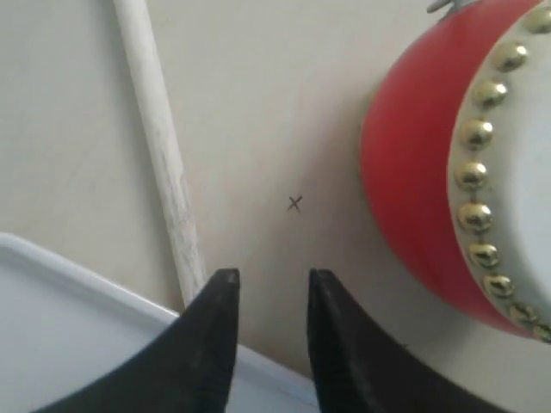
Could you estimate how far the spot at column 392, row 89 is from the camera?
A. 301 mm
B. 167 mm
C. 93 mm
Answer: B. 167 mm
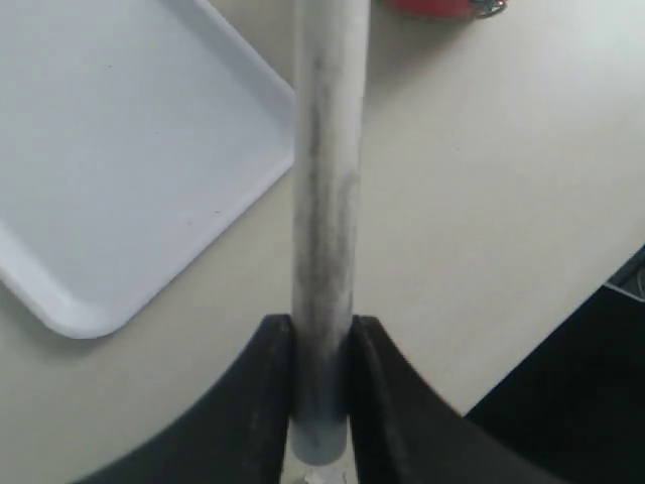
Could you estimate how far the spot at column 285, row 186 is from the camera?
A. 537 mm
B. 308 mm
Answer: B. 308 mm
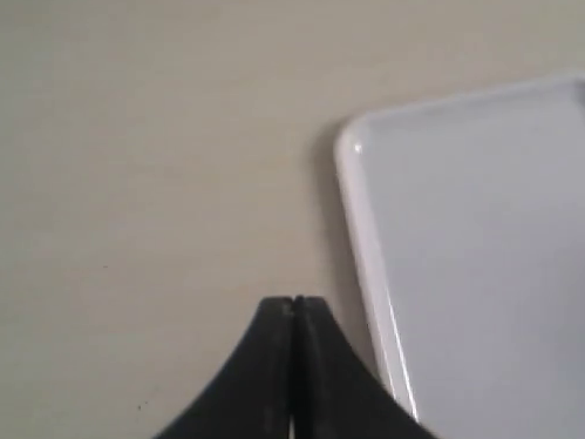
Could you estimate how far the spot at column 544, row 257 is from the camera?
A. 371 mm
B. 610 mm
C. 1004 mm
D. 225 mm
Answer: A. 371 mm
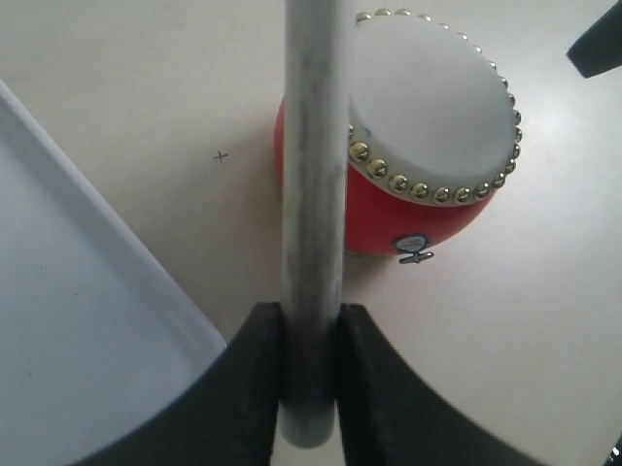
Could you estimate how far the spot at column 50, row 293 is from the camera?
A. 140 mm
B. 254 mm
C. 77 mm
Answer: B. 254 mm
